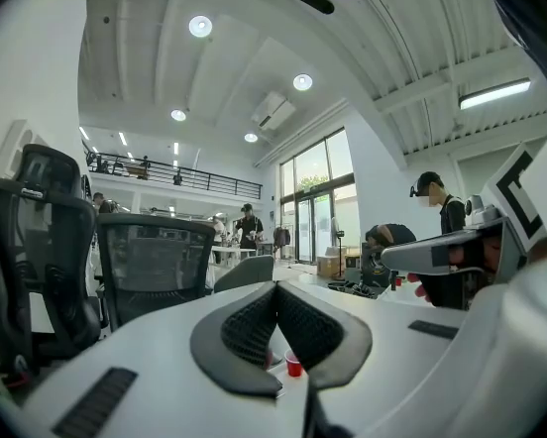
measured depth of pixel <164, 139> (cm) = 391.7
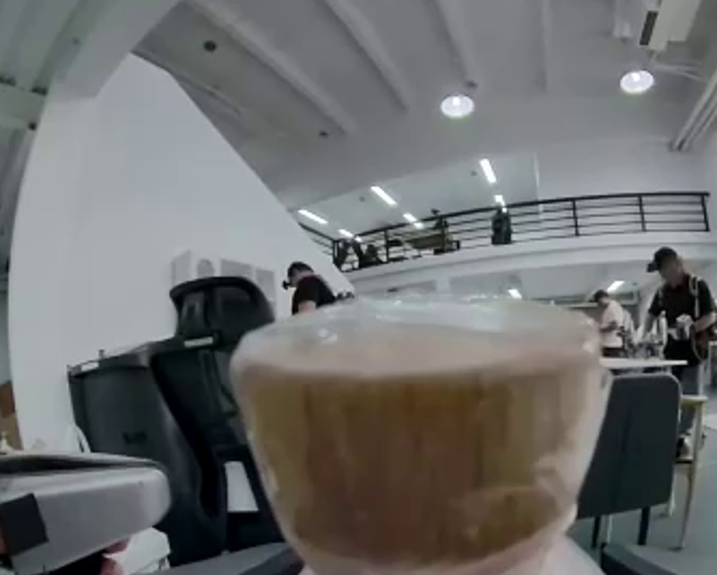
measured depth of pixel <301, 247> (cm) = 364.5
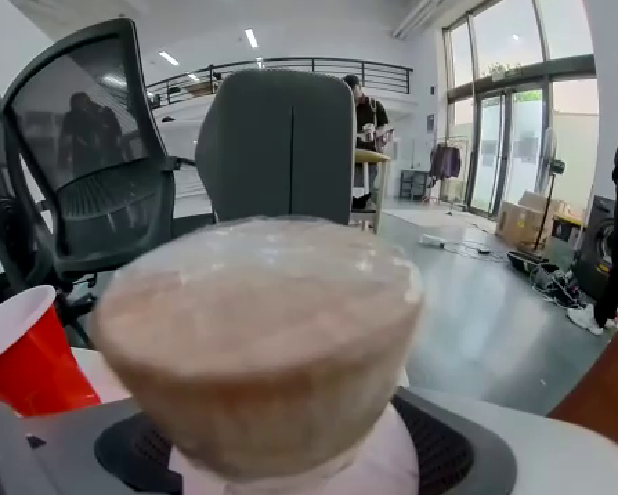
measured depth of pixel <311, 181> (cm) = 54.3
